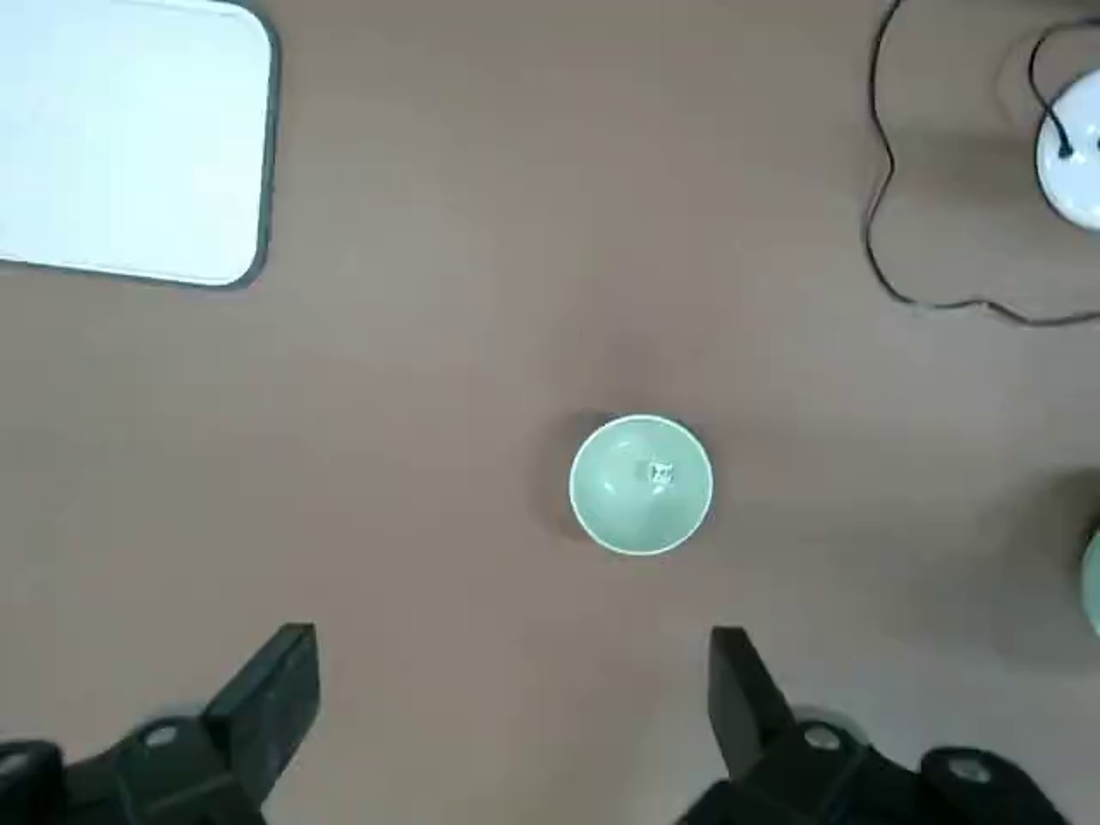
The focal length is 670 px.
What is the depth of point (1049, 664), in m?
0.629
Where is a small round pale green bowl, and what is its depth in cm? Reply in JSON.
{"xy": [640, 483], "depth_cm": 60.4}
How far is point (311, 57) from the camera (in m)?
0.578
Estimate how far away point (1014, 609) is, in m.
0.624
